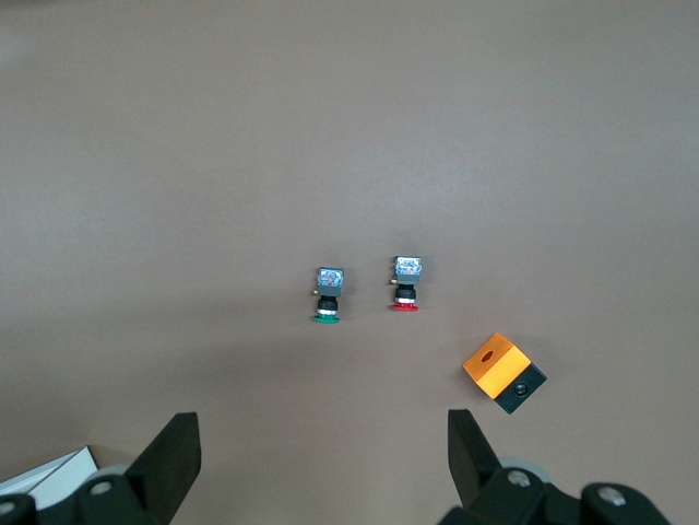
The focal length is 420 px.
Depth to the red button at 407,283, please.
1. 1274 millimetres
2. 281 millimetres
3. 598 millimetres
3.
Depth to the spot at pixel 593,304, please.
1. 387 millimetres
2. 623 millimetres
2.
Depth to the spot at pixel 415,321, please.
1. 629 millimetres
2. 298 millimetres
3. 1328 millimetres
1.
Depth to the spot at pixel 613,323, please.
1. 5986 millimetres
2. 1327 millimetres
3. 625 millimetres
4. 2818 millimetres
3.
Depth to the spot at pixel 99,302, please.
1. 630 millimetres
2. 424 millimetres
1.
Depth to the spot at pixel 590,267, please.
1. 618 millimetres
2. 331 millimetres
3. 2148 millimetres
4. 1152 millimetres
1.
